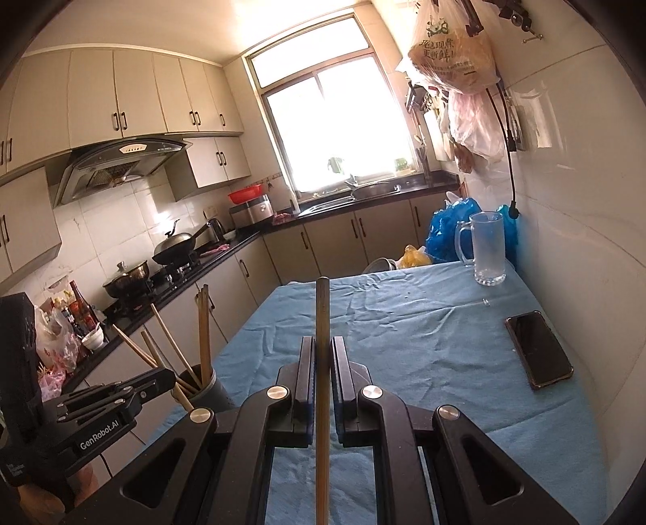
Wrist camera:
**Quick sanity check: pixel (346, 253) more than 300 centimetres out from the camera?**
no

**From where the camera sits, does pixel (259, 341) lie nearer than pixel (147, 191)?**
yes

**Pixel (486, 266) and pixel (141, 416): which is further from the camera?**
Given pixel (486, 266) and pixel (141, 416), the farther one from the lens is pixel (141, 416).

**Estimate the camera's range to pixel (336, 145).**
Pixel (336, 145) lies at roughly 195 centimetres from the camera.

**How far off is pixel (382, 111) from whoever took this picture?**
Pixel (382, 111) lies at roughly 168 centimetres from the camera.

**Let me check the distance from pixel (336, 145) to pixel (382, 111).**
The estimated distance from pixel (382, 111) to pixel (336, 145) is 53 centimetres.

